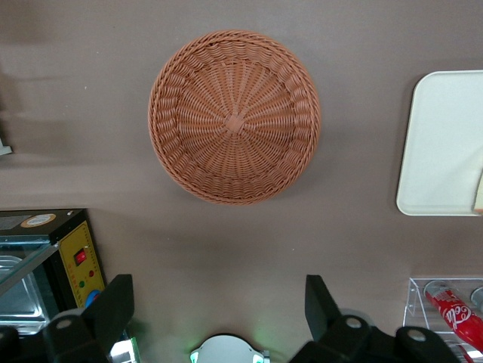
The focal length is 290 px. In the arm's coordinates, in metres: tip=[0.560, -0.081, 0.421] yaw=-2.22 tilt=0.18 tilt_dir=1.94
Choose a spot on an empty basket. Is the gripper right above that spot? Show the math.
Empty basket: pixel (235, 116)
Spot straight below the gripper: (256, 145)
Gap right in the picture ≈ -0.038 m
Gap up in the picture ≈ 0.052 m
Picture right, in the arm's axes = (cos(yaw), sin(yaw)) = (cos(-2.22), sin(-2.22)) = (-0.605, -0.797)
Picture up, in the arm's axes = (-sin(yaw), cos(yaw)) = (0.797, -0.605)
Move = gap right · picture right + gap up · picture up = -0.038 · (-0.605, -0.797) + 0.052 · (0.797, -0.605) = (0.064, -0.001) m
Target = tip + move = (0.560, -0.081) + (0.064, -0.001) = (0.624, -0.082) m
Distance to move = √(0.064² + (-0.001)²) = 0.064 m
Lined up (within 0.02 m)? 0.064 ≥ 0.02, so no
